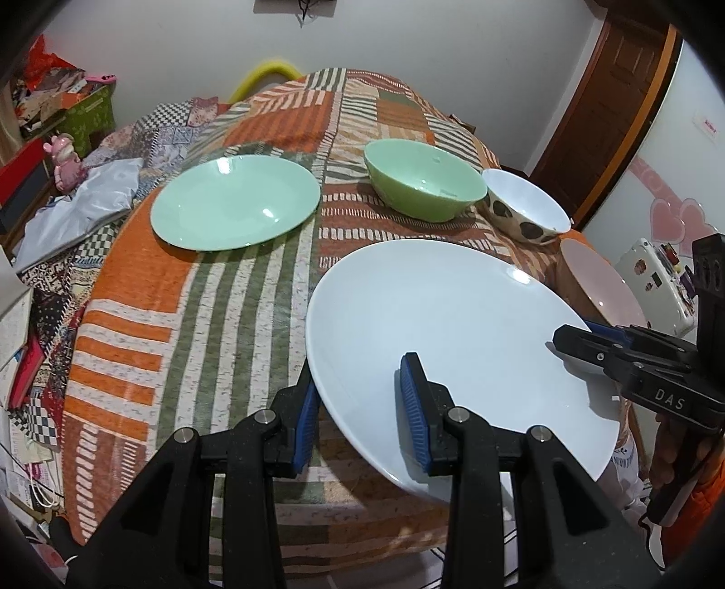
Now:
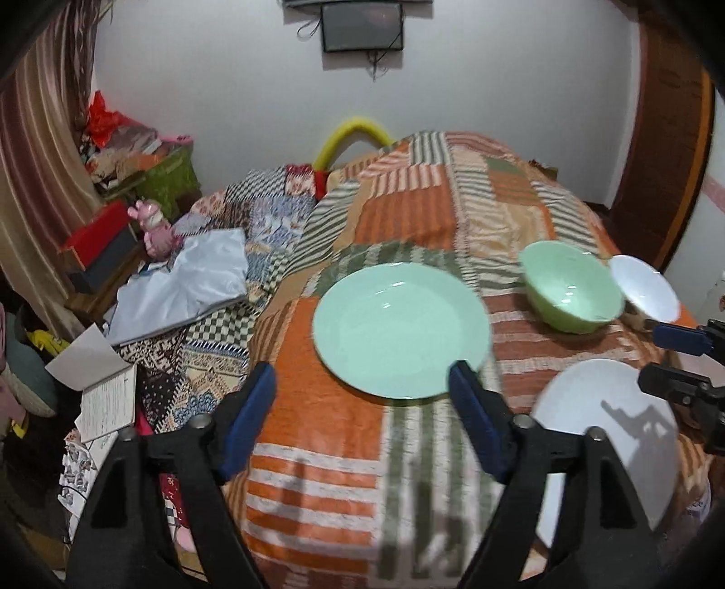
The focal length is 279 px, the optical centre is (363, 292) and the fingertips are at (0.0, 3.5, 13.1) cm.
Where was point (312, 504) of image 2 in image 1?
[110, 354]
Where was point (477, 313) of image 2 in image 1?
[310, 190]
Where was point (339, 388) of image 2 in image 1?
[161, 250]
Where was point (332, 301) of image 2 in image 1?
[175, 185]
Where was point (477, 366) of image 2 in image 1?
[292, 228]
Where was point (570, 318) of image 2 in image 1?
[411, 197]
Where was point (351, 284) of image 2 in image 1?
[196, 172]
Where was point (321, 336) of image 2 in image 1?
[157, 209]
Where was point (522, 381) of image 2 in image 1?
[340, 245]
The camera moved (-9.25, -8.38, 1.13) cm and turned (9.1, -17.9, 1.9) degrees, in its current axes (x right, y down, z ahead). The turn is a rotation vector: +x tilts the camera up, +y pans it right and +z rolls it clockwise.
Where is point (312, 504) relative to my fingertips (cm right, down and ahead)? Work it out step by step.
Match in image 1: (110, 354)
Lens distortion: too large to triangulate
Estimated depth: about 16.1 cm
Right of the camera: about -3.8 cm
Down from the camera: about 15.8 cm
Offset = (right, down, depth) - fingertips = (-3.8, 15.8, 16.1) - (0.0, 3.5, 13.1) = (-3.8, 12.3, 3.0) cm
Would closing now pinch that exact spot? no
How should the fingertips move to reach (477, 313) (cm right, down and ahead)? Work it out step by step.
Match in image 1: (310, 190)
Lens distortion: too large to triangulate
Estimated depth: about 28.6 cm
Right of the camera: about 12.5 cm
Down from the camera: about 2.3 cm
Offset = (right, down, depth) - fingertips = (12.5, 2.3, 28.6) - (0.0, 3.5, 13.1) = (12.5, -1.2, 15.5) cm
Would closing now pinch that exact spot? no
